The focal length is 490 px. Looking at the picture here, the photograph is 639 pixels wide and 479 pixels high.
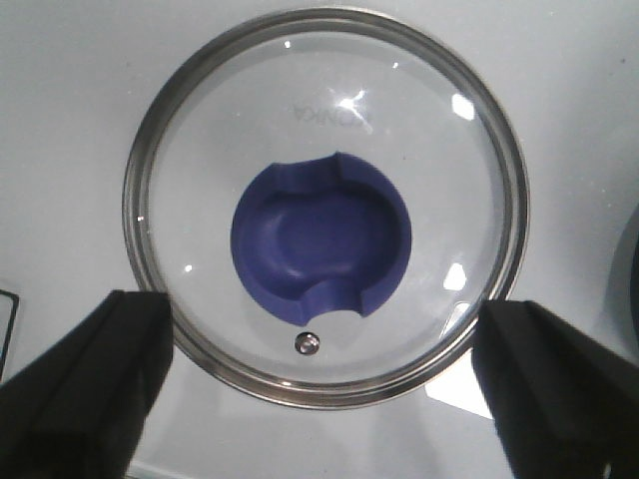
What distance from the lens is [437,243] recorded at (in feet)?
0.727

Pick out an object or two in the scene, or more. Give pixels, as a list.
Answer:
- glass lid (201, 120)

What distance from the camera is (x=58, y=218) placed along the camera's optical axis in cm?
22.6

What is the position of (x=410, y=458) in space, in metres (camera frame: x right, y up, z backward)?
(0.043, -0.115, -0.235)

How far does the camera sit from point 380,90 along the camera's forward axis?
0.214 m

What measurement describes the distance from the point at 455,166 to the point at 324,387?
0.118m

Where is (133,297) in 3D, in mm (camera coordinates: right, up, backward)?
(-39, -17, -101)

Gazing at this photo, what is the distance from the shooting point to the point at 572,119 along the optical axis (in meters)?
0.212

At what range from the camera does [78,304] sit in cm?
23.0

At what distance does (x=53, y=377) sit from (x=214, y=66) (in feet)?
0.533

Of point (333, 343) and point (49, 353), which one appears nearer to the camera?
point (49, 353)

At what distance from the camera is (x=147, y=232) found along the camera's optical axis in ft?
0.737

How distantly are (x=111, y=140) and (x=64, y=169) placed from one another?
2.6 centimetres

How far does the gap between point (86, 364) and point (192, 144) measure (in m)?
0.151

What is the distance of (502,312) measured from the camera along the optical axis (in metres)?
0.100

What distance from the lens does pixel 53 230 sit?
0.744 feet

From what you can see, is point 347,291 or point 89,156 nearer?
point 347,291
